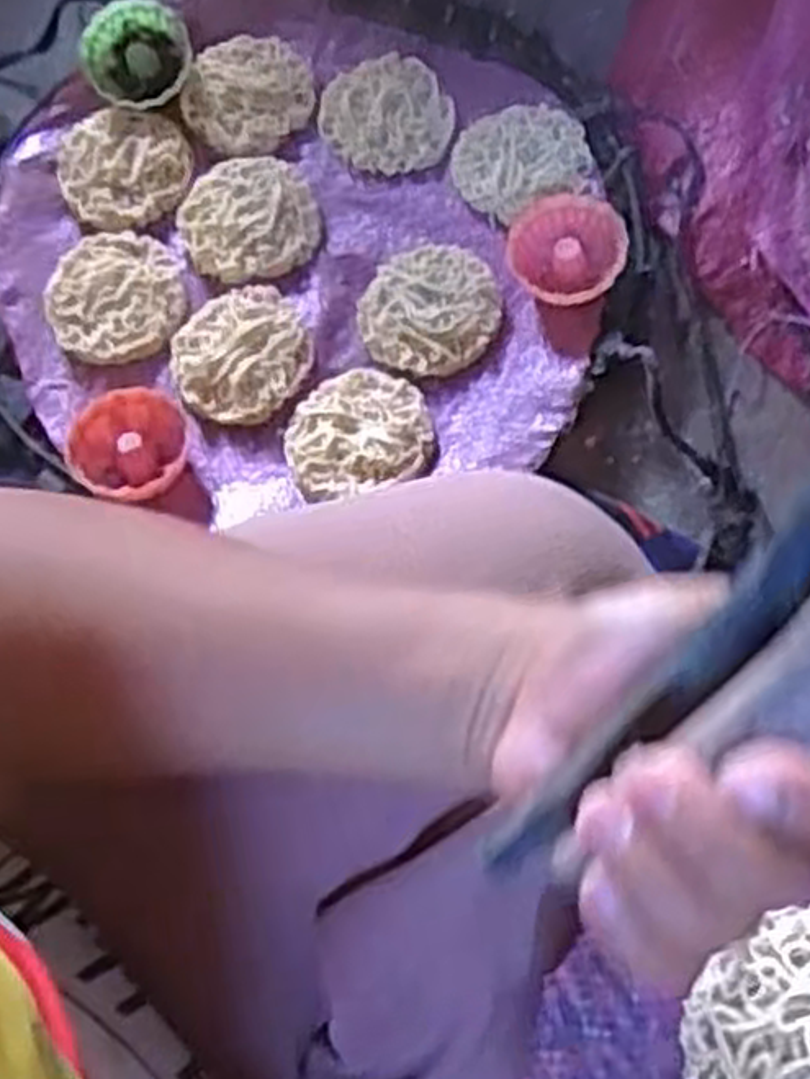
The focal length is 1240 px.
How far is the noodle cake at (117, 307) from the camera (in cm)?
68.6
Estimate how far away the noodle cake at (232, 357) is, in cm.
66.3
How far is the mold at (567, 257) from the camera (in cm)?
66.3
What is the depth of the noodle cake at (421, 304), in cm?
66.3
